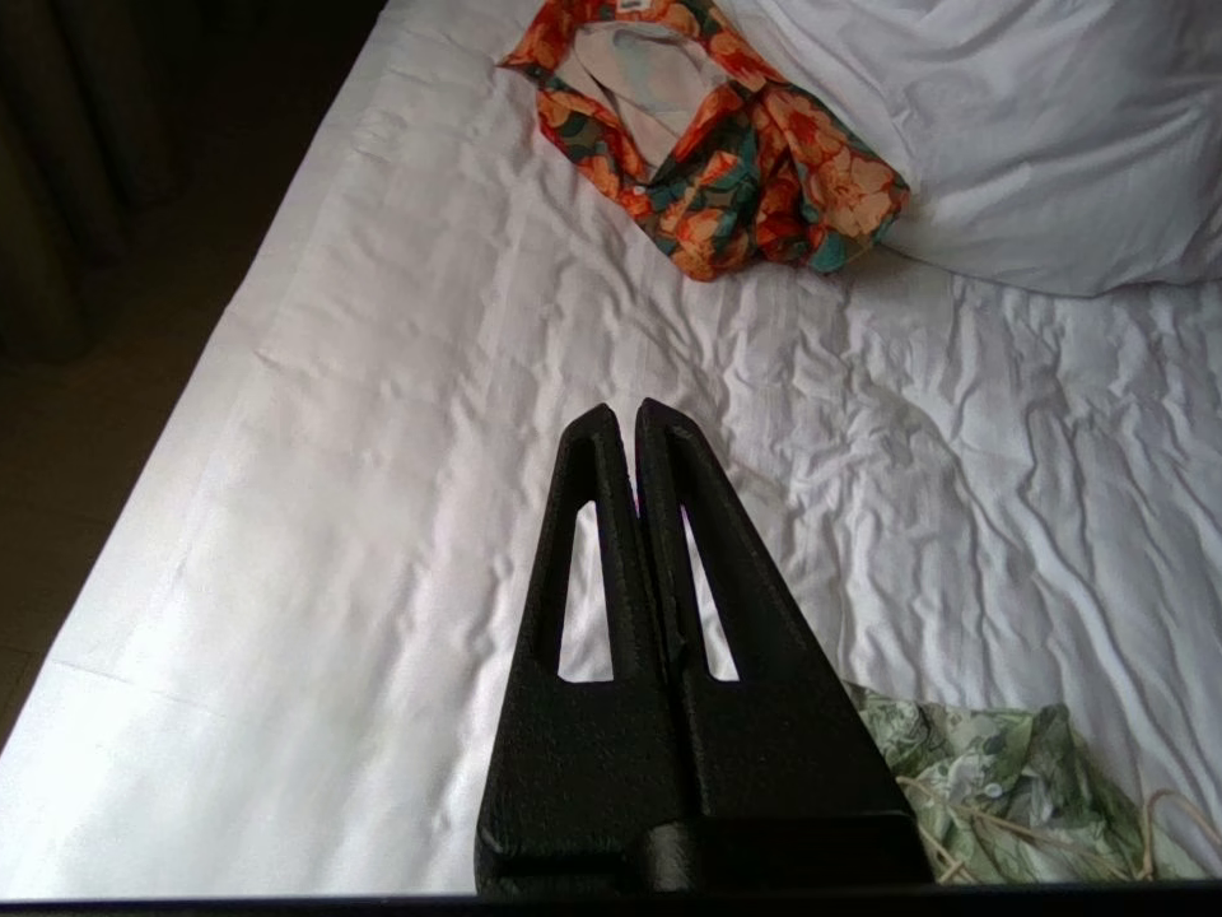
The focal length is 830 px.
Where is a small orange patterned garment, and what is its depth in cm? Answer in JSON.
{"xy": [742, 176], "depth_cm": 81.2}
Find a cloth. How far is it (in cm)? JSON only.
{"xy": [1003, 762], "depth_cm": 59.6}
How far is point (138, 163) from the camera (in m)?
1.379
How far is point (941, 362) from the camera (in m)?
0.868
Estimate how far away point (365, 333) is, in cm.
74.9
